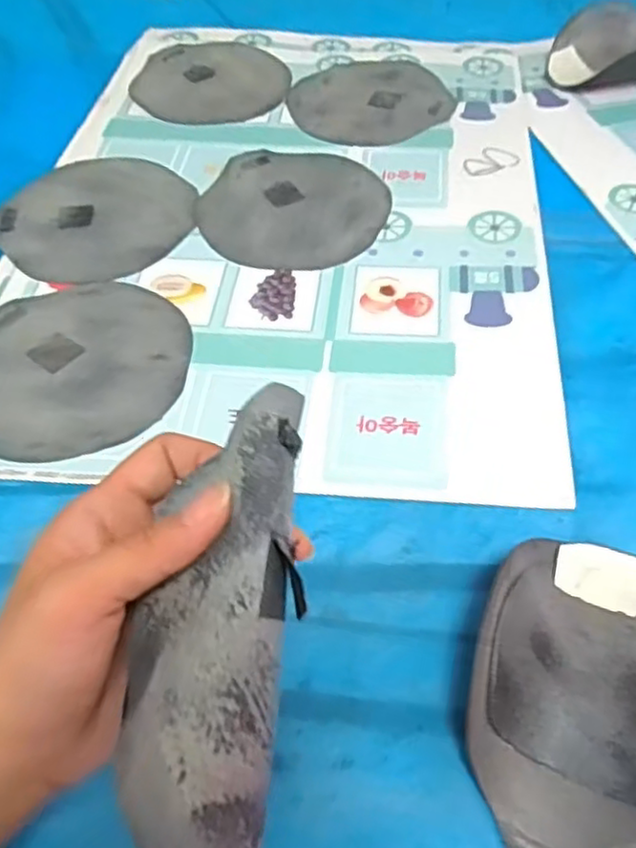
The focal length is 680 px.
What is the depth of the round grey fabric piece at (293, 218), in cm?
54.3
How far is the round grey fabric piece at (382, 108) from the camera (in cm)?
64.2
